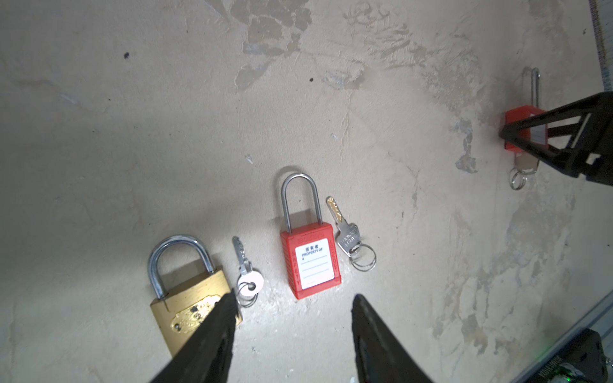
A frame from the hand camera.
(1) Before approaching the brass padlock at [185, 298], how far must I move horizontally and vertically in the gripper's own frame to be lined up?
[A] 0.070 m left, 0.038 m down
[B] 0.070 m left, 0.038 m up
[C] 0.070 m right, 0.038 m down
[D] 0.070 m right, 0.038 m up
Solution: A
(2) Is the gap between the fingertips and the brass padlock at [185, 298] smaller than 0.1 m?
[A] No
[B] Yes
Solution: B
